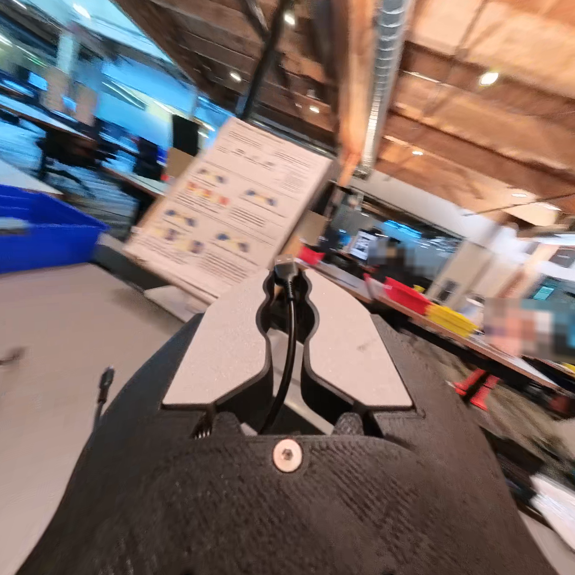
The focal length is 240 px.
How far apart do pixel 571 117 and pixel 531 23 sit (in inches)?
58.90

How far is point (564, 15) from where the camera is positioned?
2.08m

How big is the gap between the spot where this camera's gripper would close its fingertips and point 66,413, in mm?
341

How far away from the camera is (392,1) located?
69.72 inches

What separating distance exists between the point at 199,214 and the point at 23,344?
1.176 ft

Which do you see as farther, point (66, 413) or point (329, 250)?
point (329, 250)

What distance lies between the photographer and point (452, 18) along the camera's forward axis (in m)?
2.34

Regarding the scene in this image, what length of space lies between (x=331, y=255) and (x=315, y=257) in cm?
52.1

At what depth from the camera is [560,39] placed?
7.102 feet

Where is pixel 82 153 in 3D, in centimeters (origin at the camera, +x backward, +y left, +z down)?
(-296.4, 252.2, -164.3)

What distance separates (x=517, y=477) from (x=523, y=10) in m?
3.74

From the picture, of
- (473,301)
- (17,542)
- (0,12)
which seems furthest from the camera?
(0,12)

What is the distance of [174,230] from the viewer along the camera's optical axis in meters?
0.53

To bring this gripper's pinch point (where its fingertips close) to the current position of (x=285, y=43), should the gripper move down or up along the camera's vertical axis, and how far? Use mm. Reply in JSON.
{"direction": "up", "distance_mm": 3922}

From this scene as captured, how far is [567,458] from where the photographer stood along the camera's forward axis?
97.51 inches

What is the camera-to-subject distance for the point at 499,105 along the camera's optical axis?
10.696 ft

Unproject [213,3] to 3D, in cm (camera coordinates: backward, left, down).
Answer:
(-397.0, 121.5, -467.0)

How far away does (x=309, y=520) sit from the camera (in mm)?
42

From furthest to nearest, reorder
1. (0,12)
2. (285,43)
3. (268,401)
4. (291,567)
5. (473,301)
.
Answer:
(0,12) → (285,43) → (473,301) → (268,401) → (291,567)

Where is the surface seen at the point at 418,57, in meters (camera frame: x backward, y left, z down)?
(-3.180, -1.723, -3.034)

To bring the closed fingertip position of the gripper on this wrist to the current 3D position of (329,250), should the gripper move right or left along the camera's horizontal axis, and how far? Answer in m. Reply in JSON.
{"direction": "right", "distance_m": 0.400}

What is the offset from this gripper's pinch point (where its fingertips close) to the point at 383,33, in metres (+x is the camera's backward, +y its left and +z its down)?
(-1.919, -0.821, -2.166)

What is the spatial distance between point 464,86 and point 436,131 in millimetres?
1344

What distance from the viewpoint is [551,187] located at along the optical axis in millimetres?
4205

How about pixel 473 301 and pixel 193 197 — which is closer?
pixel 193 197

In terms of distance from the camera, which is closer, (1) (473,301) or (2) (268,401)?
(2) (268,401)

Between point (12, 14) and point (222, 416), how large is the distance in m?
7.97
